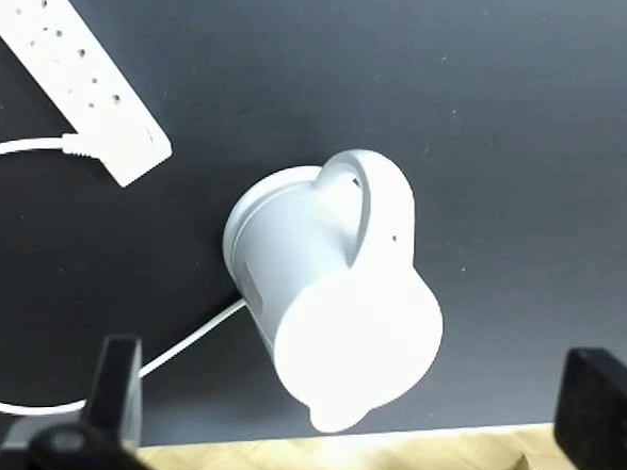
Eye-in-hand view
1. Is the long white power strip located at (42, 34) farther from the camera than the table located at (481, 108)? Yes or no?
No
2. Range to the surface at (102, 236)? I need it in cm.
66 cm
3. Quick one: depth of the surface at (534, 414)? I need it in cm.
90 cm
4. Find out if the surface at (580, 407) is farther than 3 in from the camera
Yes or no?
Yes
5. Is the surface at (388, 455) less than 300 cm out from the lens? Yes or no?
Yes
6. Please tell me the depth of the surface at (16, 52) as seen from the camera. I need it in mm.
539 mm
